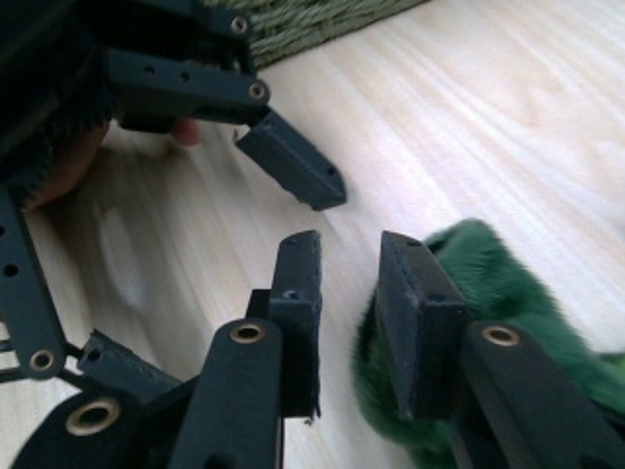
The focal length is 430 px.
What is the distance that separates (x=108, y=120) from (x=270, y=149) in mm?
51

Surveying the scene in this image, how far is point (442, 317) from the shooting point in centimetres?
7.2

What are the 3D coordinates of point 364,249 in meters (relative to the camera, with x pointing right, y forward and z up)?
(0.019, 0.159, -0.005)

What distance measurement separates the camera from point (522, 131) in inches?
6.83

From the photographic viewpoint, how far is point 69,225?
0.184 m

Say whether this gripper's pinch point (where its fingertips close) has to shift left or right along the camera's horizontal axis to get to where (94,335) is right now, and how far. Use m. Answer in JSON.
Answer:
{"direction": "left", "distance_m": 0.066}

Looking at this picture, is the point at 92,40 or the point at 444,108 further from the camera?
the point at 444,108

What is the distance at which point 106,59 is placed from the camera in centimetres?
11.7

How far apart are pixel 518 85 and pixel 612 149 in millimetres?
47

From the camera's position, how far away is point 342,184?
15.2 centimetres

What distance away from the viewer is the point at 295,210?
0.171 meters

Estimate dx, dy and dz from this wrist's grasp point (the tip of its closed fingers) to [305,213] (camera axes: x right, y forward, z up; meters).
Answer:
(-0.010, 0.057, 0.015)

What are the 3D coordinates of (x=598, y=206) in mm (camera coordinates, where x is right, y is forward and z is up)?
(103, 153, 10)

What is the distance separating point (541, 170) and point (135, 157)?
0.574 ft

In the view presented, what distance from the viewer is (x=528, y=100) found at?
0.593 ft

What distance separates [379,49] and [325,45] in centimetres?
2.8

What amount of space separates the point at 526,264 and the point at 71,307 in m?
0.171

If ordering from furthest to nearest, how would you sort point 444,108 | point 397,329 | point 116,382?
point 444,108 → point 116,382 → point 397,329

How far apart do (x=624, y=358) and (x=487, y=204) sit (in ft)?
0.212

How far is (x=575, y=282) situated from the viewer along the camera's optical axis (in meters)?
0.142

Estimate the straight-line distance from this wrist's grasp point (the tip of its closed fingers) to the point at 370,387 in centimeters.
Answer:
4.8

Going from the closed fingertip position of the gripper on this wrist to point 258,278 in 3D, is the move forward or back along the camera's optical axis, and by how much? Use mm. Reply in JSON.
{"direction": "forward", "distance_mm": 47}

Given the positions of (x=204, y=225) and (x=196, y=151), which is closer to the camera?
(x=204, y=225)

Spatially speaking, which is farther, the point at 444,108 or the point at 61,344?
the point at 444,108

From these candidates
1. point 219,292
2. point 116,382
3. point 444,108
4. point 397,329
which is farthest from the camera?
point 444,108

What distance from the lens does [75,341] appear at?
0.516 ft

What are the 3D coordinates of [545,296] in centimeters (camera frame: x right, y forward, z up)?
(5.2, 9.4, -1.4)
